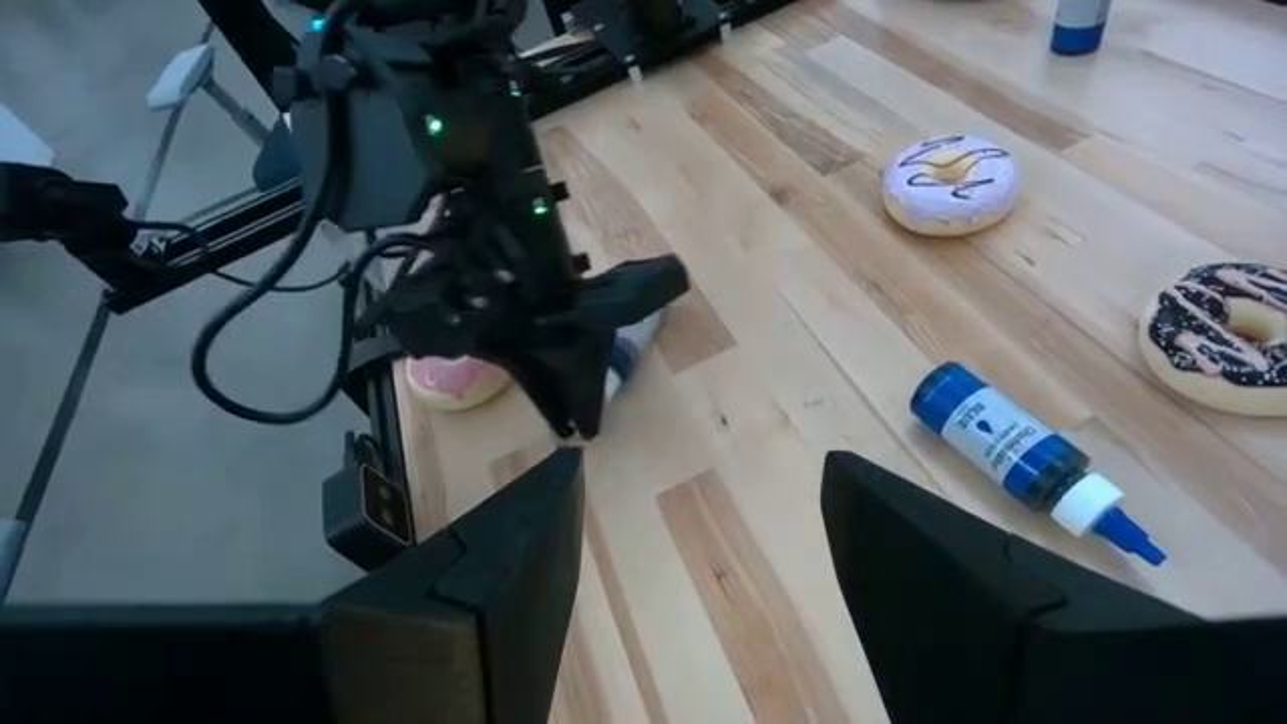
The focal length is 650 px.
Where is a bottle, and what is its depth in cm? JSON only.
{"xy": [994, 433], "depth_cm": 30.3}
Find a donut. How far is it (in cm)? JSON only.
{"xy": [1213, 322], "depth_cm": 31.1}
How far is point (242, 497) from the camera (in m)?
1.749
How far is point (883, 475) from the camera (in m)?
0.095
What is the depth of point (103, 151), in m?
3.432
